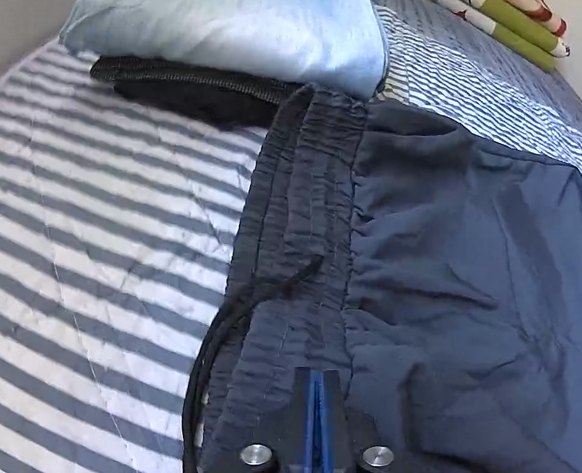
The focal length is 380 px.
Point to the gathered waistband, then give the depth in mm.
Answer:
(308,204), 245 mm

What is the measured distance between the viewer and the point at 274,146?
27.2cm

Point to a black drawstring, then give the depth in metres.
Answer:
(216, 346), 0.186 metres

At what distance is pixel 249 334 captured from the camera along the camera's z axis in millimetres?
184

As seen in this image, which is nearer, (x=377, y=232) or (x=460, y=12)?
(x=377, y=232)

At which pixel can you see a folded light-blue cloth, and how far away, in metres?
(228, 13), 0.273 metres

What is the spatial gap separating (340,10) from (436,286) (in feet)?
0.914

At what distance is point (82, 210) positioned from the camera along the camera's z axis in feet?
0.711

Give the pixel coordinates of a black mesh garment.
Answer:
[191,90]

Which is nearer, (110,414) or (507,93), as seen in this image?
(110,414)

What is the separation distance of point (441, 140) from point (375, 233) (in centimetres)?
13.1

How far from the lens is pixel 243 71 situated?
0.920 feet

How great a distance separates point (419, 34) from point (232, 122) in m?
0.682

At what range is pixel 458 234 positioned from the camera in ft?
0.919

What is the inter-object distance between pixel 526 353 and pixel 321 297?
0.159 metres

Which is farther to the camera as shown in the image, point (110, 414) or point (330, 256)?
point (330, 256)

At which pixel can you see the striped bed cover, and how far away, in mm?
(7,260), 181 mm

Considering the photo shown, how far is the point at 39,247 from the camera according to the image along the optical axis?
0.193 m

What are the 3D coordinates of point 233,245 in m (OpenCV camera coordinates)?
(-0.034, 0.005, 0.229)

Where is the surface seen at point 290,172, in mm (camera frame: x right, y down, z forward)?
(-1, -44, 260)

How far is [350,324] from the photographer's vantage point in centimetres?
20.4

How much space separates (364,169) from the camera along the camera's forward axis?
0.918 feet
